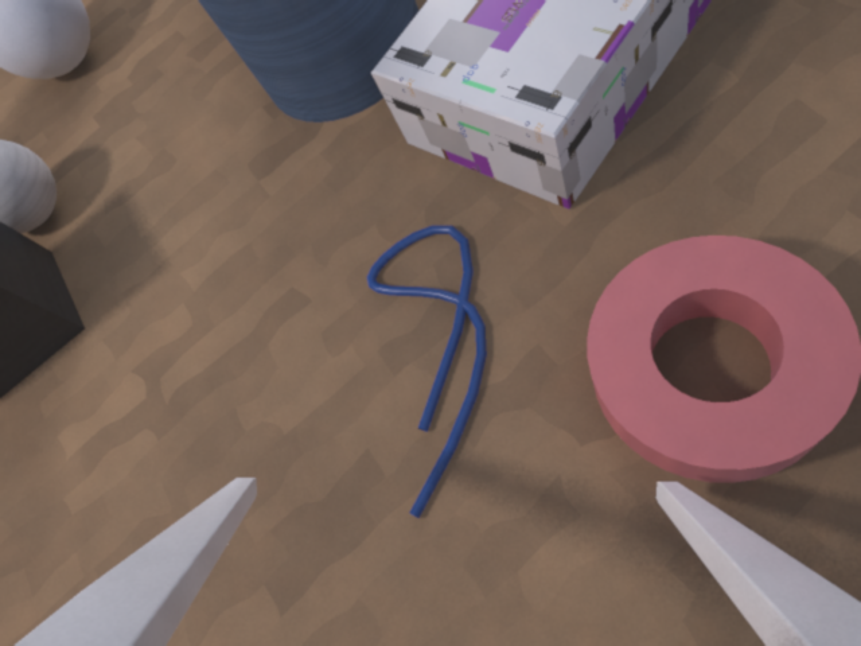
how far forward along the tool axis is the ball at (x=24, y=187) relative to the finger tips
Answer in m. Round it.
0.13 meters.

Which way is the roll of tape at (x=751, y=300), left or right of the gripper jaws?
Right.

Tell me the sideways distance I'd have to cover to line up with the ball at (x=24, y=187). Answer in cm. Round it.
19 centimeters to the left.

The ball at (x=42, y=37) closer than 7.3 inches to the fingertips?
No.

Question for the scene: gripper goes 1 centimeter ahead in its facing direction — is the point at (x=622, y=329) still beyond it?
Yes.

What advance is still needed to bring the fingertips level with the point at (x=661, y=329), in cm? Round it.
3 centimeters.

